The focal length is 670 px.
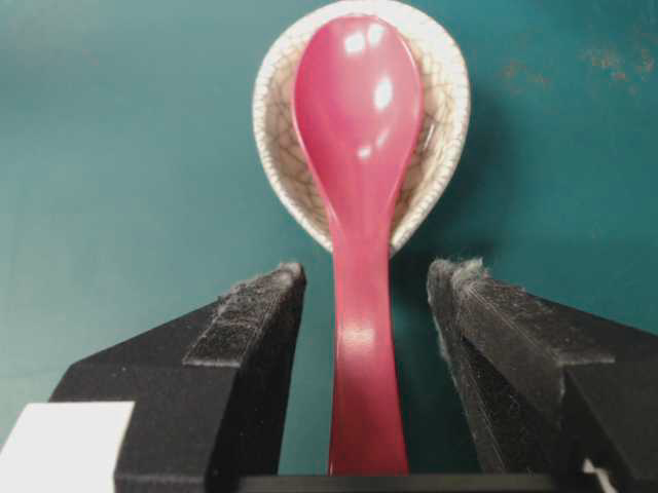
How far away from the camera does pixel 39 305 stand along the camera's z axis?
0.679ft

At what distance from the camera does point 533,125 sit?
0.215 m

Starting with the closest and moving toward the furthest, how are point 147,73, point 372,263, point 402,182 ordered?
point 372,263
point 402,182
point 147,73

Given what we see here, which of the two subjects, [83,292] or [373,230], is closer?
[373,230]

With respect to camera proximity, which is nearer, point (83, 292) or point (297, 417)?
point (297, 417)

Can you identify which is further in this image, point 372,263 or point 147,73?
point 147,73

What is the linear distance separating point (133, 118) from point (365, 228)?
0.111m

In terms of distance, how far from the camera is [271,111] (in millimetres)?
201

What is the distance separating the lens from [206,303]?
20.0 cm

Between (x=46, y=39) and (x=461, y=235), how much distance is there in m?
0.182

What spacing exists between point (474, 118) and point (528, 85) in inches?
0.89

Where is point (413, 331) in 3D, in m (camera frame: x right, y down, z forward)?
(0.025, 0.021, 0.188)

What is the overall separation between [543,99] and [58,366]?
17.4 cm

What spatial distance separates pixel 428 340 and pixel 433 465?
0.034 metres

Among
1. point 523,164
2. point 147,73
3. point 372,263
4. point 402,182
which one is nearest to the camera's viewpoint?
point 372,263

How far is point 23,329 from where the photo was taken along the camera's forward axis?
0.204 m

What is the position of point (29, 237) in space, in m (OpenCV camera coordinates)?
(-0.097, -0.006, 0.220)

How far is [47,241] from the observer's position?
21.8cm

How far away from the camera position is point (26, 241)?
0.219m

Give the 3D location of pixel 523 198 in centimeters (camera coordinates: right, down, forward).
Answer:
(6.0, -1.8, 20.3)

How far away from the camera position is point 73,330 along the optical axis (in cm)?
20.1

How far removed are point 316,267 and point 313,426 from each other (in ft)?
0.157

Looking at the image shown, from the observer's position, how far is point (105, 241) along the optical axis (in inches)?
8.48
